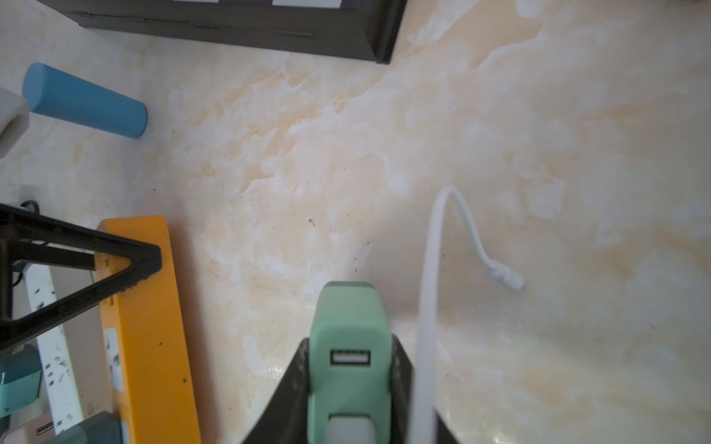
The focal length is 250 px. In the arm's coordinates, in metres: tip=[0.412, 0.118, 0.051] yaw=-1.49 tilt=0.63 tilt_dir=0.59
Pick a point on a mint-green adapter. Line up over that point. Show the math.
Mint-green adapter: pixel (348, 315)
Where the gripper would land: (348, 354)
Gap right in the image: about 0.006 m
Gap up in the image: about 0.019 m
Image right, in the arm's axes = (cos(yaw), sin(yaw)) = (cos(-1.49), sin(-1.49)) = (0.081, -0.997)
Image up, in the arm's axes = (-sin(yaw), cos(yaw)) = (0.997, 0.081)
Move = gap right * image right + gap up * image up = 0.006 * (0.081, -0.997) + 0.019 * (0.997, 0.081) = (0.019, -0.004) m
Goal = tip + move = (0.412, 0.118) + (0.019, -0.004) = (0.431, 0.114) m
Distance to move = sqrt(0.019^2 + (-0.004)^2) = 0.019 m
Lined up to begin with (within 0.02 m)? 0.019 < 0.02, so yes
